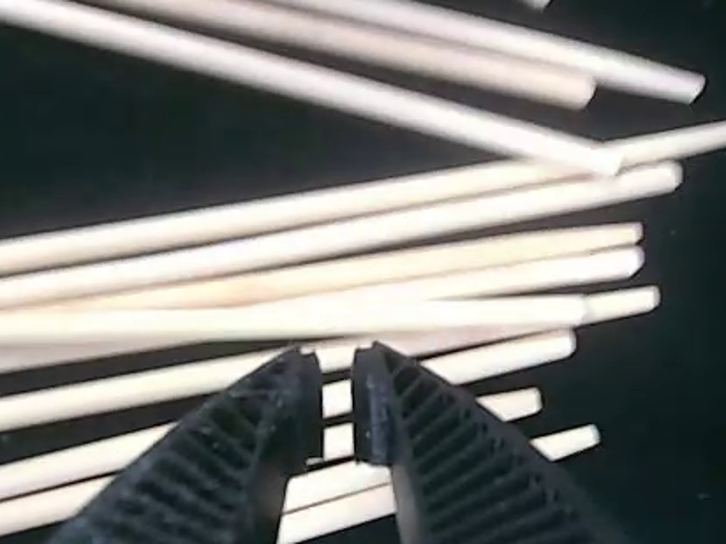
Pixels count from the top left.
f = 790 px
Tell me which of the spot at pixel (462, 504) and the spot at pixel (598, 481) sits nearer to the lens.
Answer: The spot at pixel (462, 504)
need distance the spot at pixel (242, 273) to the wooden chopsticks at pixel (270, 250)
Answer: 7mm
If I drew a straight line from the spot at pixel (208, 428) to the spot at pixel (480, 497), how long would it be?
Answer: 39mm
